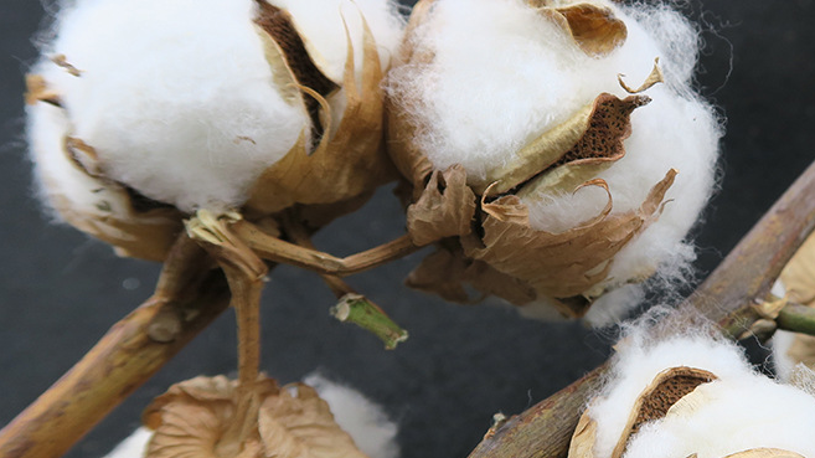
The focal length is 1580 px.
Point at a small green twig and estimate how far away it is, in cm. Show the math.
Pixel: (369, 319)
Edges: (338, 300), (405, 340)
Span in pixels = √((405 − 338)² + (340 − 300)²) = 78 px
Real span ≈ 1.1 cm
Distance from the camera = focal length × real span / span in pixels = 1580 × 1.1 / 78 = 22.3 cm
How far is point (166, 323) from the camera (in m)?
0.228
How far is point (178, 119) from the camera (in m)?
0.207
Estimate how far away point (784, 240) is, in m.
0.243
